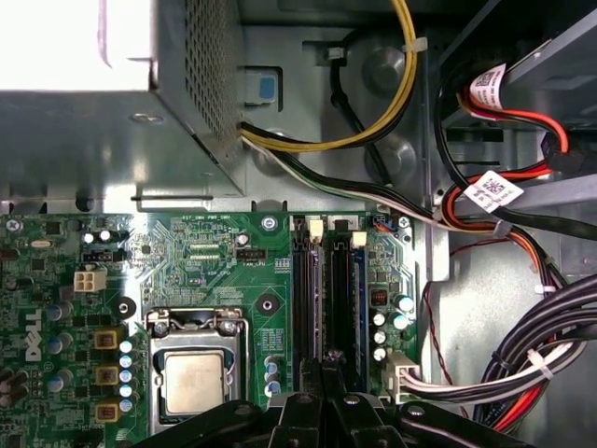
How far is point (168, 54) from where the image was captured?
0.06m

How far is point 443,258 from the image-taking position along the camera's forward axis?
207 mm

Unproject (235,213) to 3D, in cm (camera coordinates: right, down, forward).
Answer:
(-3.3, -0.8, 19.7)

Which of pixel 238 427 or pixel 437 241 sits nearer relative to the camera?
pixel 238 427

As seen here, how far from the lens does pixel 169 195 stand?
0.20 metres

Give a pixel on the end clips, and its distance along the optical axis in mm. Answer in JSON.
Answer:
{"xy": [359, 239], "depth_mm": 181}

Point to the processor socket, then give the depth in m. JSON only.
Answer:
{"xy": [191, 378], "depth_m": 0.188}

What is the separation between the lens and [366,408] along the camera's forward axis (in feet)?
0.33

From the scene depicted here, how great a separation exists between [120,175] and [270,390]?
5.15 inches

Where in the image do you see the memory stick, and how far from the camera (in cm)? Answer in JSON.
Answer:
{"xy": [345, 299], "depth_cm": 18.6}

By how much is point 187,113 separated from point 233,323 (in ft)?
0.46

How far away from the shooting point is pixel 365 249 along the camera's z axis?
181 millimetres

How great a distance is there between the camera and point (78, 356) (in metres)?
0.19

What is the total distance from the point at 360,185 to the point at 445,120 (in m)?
0.06

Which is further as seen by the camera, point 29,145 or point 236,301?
point 236,301

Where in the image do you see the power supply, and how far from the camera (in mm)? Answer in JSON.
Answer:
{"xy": [94, 122], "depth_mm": 71}

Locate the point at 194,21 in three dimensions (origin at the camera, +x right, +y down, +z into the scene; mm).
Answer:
(-24, -48, 84)

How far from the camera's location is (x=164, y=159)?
0.11 m

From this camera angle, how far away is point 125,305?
192 millimetres

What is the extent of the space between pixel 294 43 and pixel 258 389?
0.19 metres

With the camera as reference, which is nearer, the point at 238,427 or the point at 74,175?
the point at 238,427
